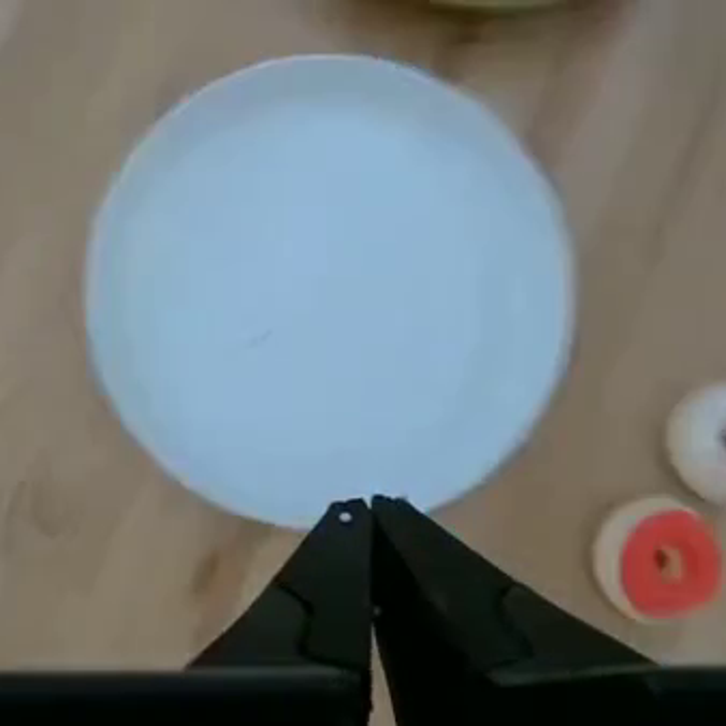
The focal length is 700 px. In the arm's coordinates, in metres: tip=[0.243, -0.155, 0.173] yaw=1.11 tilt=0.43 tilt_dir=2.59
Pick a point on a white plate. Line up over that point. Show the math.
White plate: pixel (325, 282)
Where the gripper would land: (307, 475)
Offset right in the image ≈ 0.008 m
Offset up in the image ≈ 0.081 m
Image right, in the arm's axes = (cos(yaw), sin(yaw)) = (cos(1.11), sin(1.11)) = (0.445, 0.896)
Image up, in the arm's axes = (-sin(yaw), cos(yaw)) = (-0.896, 0.445)
Move = offset right × image right + offset up × image up = 0.008 × (0.445, 0.896) + 0.081 × (-0.896, 0.445) = (-0.069, 0.043) m
Goal = tip + move = (0.243, -0.155) + (-0.069, 0.043) = (0.174, -0.112) m
Length of the move = √((-0.069)² + 0.043²) = 0.081 m
Already lined up (within 0.02 m)? 0.081 ≥ 0.02, so no
